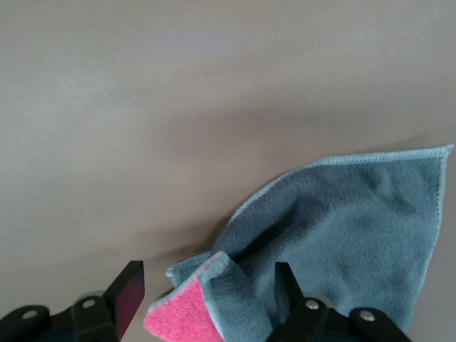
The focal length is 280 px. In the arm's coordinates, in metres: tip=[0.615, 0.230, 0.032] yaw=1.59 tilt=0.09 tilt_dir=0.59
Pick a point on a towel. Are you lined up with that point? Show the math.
Towel: pixel (355, 221)
Where the gripper would land: (211, 272)
Offset right in the picture ~ 0.100 m
Offset up in the picture ~ 0.018 m
Picture right, in the arm's axes = (cos(yaw), sin(yaw)) = (cos(1.59), sin(1.59)) = (-0.019, 1.000)
Picture up, in the arm's axes = (-sin(yaw), cos(yaw)) = (-1.000, -0.019)
Move = offset right * picture right + offset up * picture up = 0.100 * (-0.019, 1.000) + 0.018 * (-1.000, -0.019) = (-0.020, 0.100) m
New position = tip + move = (0.615, 0.230) + (-0.020, 0.100) = (0.595, 0.330) m
Distance to move = sqrt((-0.020)**2 + 0.100**2) = 0.102 m
Lined up (within 0.02 m)? 0.102 >= 0.02, so no
